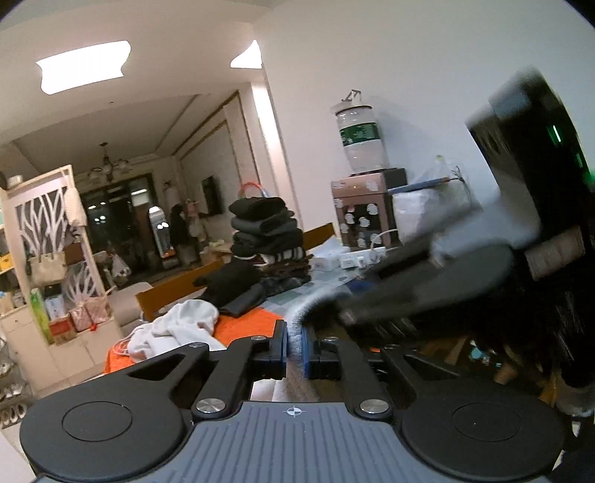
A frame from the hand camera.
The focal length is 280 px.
Question: How wide is the black garment at [246, 208], so I know how far to open the claw in centimeters? Answer in JSON.
Answer: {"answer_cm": 8.2}

Question: What distance separates the orange cloth at [259, 321] from the white cloth at [145, 344] in centimeters? Answer in JSON.
Answer: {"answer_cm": 35.6}

Question: Along the viewing direction, how far away is the white cloth at [145, 344] in centimeters? Answer in JSON.
Answer: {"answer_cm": 66.2}

